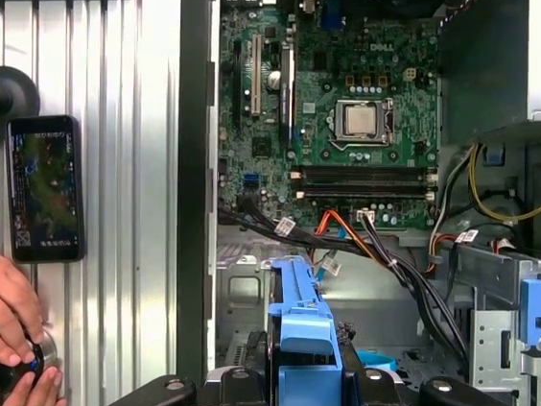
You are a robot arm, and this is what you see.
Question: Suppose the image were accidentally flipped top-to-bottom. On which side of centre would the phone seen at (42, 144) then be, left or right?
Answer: left

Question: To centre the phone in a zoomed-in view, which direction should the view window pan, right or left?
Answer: left

